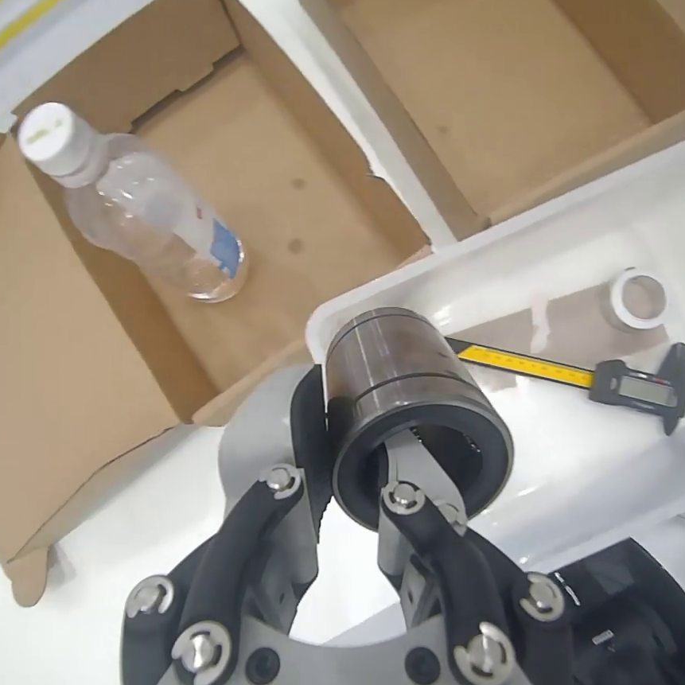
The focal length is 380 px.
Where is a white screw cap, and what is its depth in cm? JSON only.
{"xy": [49, 141], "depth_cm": 16.2}
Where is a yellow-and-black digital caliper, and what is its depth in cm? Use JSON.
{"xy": [628, 387], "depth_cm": 28.5}
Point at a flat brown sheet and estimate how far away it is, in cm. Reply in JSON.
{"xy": [557, 318], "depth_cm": 30.9}
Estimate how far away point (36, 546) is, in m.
0.311
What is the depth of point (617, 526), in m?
0.227
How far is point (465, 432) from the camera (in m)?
0.115
